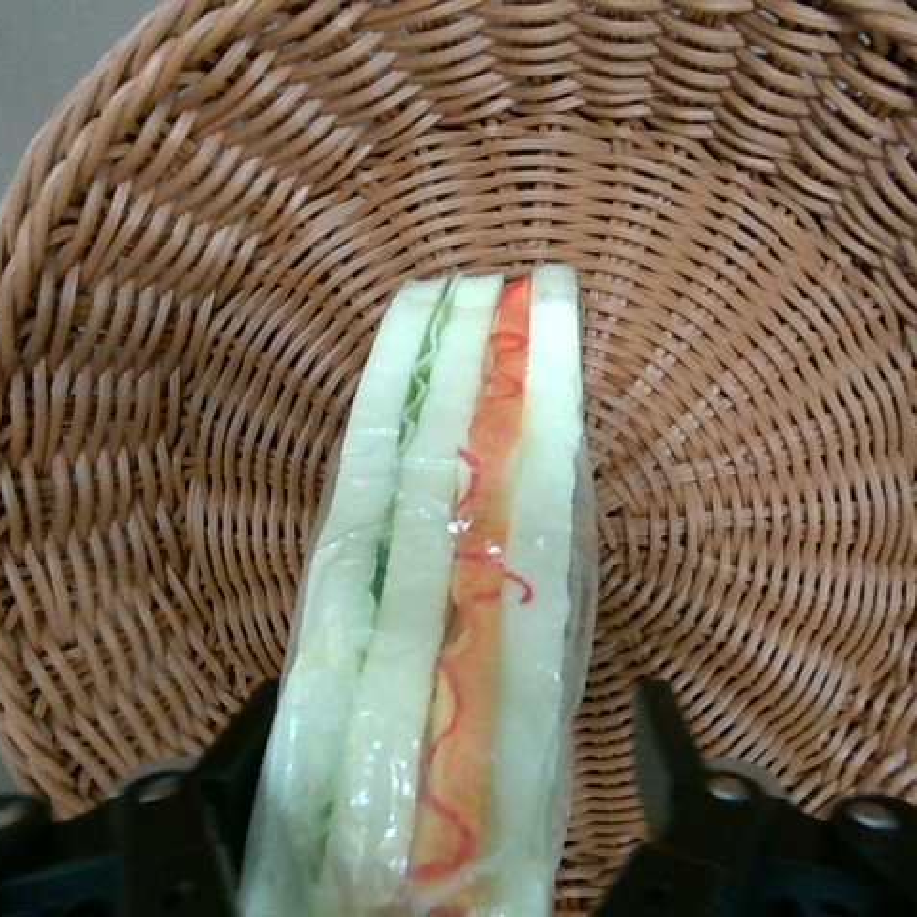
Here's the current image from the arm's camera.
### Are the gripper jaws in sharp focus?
No, the gripper jaws look blurry.

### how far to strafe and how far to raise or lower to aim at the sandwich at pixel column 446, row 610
0.2 cm left, 3.2 cm up

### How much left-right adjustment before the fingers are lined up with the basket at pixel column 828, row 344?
9.4 cm right

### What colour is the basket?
The basket is light brown.

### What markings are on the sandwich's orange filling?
Red squiggly lines

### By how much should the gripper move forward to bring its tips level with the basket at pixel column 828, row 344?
4.8 cm

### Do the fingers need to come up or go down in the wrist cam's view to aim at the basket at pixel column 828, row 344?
up

